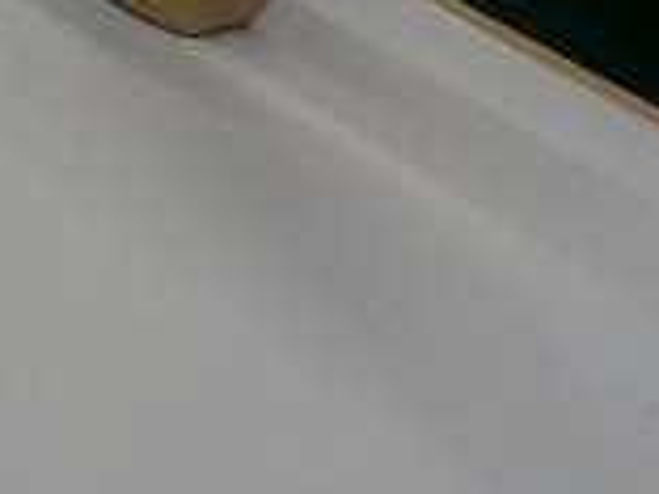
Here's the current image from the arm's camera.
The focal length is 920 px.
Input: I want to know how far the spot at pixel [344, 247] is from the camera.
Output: 26.5 cm.
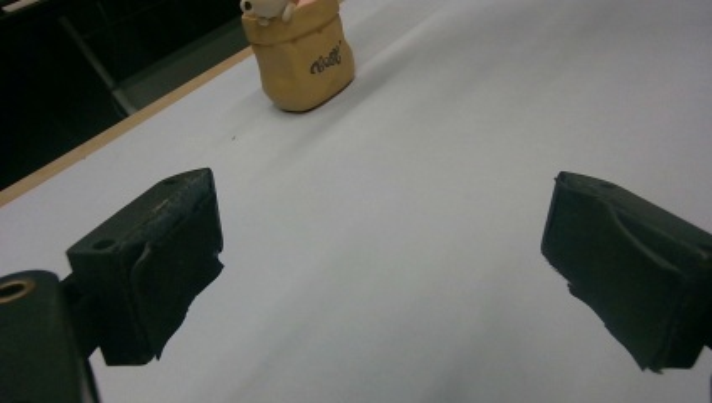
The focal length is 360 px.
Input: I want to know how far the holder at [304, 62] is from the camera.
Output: 28.3 cm.
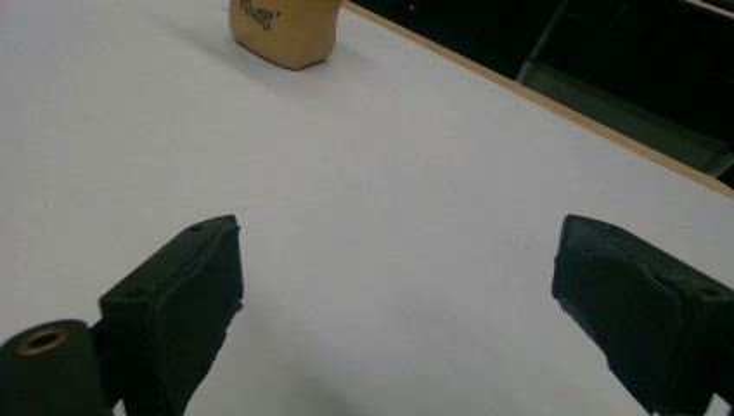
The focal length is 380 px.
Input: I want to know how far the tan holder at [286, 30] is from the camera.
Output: 27.1 cm.
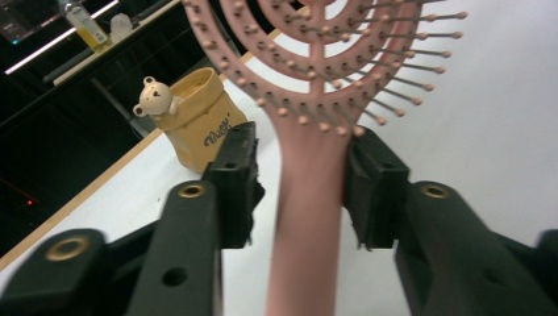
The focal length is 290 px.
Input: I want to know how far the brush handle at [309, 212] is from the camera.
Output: 9.0 cm.
